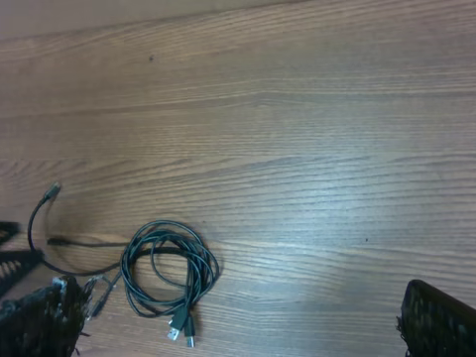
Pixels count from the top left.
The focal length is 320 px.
[request] Please estimate how far the connector seen at (189,330) lies ahead of the gripper tips along its pointing axis. A rough figure will do.
[reply] 9 in
[request] Check whether the connector seen at (189,330) lies right of the TCP.
[reply] no
[request] Robot, how far up or down in your own frame do you need to shift to line up with the connector seen at (189,330)? A rough figure will do.
[reply] down by 11 in
